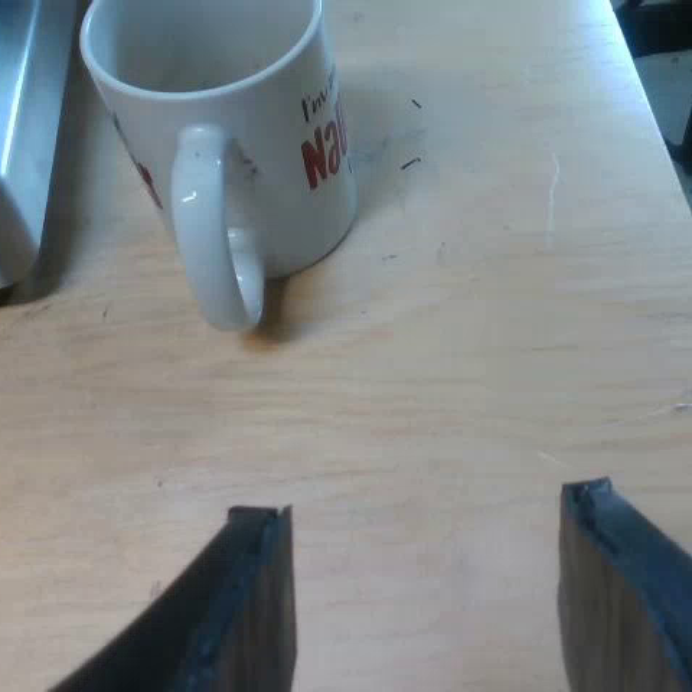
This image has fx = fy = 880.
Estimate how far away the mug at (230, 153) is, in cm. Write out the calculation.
Actual size ≈ 7.6 cm
Edges: (139, 171), (344, 132)
Apparent size = √((344 − 139)² + (171 − 132)²) = 209 px
Distance = focal length × actual size / apparent size = 880 × 7.6 / 209 = 32.0 cm
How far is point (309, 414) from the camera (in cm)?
32.4
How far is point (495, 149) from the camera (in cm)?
39.1
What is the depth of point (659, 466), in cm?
30.3
